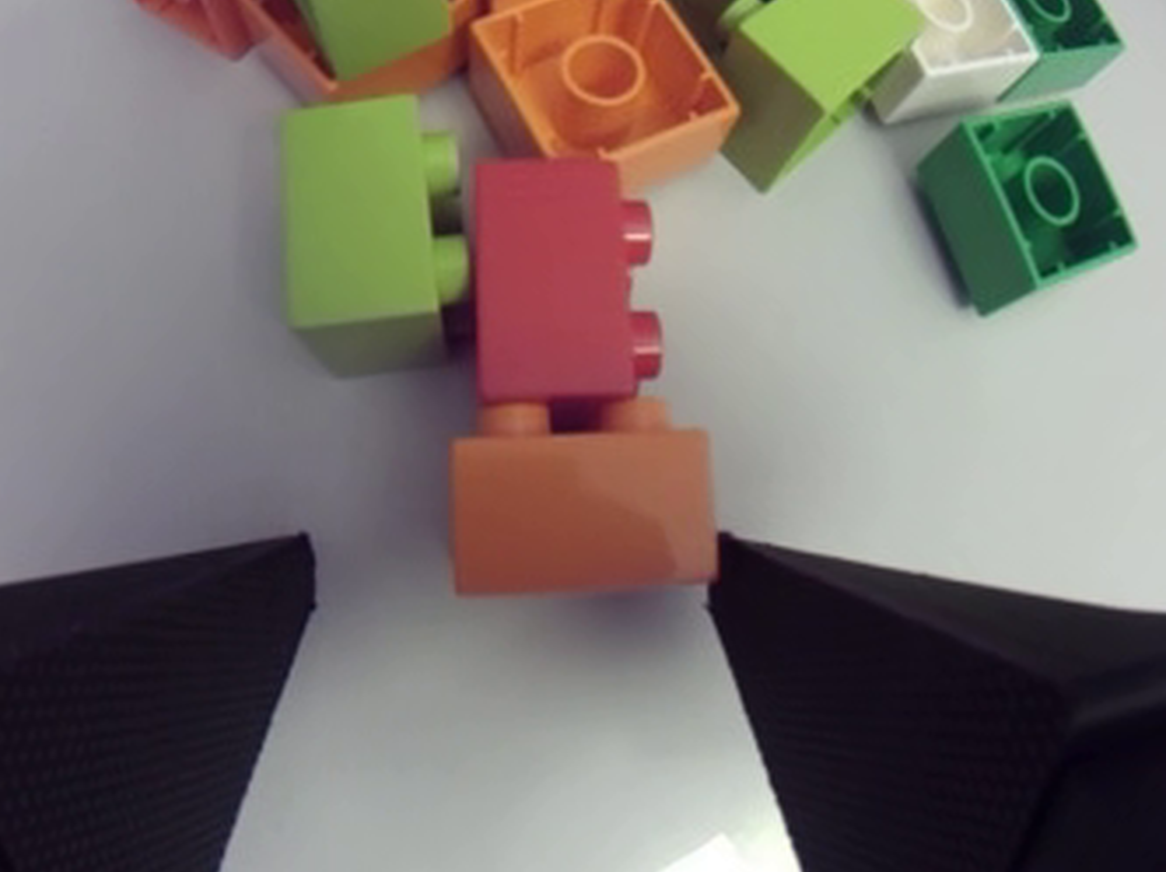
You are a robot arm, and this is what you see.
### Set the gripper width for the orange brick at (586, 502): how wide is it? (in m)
Maybe 0.019 m.

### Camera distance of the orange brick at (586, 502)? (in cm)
9.3 cm.

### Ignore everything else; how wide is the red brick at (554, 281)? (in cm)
Approximately 2.0 cm.

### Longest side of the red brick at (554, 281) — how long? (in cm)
Looks like 3.2 cm.

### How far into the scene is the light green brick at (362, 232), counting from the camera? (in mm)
99 mm.

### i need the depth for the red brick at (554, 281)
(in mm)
The camera is 99 mm from the red brick at (554, 281).

